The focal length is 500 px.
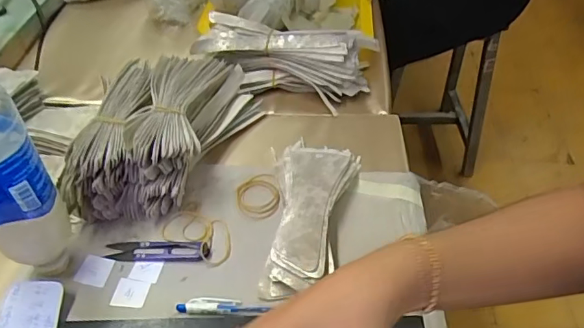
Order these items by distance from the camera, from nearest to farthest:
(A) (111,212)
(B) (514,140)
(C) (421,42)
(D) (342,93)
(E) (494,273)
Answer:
(E) (494,273), (A) (111,212), (D) (342,93), (C) (421,42), (B) (514,140)

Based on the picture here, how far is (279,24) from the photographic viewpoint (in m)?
0.727

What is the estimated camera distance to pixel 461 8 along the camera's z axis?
1153 mm

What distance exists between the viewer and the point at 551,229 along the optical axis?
0.349 m

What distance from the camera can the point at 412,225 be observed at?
0.529 m

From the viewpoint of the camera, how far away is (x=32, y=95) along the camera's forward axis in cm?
57.5

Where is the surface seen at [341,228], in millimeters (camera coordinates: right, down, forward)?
(53, 69, 534)

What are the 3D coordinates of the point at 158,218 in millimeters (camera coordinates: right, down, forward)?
(-137, 55, 513)

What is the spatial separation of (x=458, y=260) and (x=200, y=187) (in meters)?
0.314

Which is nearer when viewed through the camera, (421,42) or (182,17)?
(182,17)

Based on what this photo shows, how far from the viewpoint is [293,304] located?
291mm

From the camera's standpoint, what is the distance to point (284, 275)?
44.8 centimetres

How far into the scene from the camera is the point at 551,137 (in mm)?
1820

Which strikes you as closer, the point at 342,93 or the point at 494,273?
the point at 494,273

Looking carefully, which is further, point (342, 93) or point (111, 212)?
point (342, 93)

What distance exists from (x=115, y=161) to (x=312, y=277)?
211 millimetres

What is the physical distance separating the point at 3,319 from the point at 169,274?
0.142 meters

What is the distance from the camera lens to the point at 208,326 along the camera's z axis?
0.412 m

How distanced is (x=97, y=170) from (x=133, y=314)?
13.7 centimetres

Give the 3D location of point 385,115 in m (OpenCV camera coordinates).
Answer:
(0.122, -0.064, 0.651)

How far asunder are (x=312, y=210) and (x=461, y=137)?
4.097 feet

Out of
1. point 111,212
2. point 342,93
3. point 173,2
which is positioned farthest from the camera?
point 173,2

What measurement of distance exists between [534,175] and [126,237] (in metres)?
1.450
